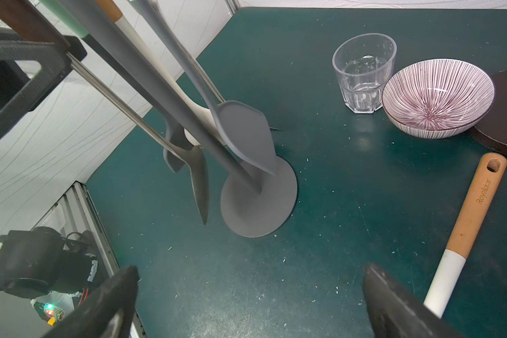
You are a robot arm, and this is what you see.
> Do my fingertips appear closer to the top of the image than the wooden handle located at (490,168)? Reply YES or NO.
NO.
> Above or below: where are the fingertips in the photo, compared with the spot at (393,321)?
Above.
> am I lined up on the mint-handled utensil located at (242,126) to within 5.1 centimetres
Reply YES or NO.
YES.
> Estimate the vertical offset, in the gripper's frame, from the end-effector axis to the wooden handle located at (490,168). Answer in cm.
down 5.7
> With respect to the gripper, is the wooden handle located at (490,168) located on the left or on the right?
right
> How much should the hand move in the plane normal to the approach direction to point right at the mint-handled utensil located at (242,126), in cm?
left 0.8 and down 2.0
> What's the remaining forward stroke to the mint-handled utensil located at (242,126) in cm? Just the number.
21.1
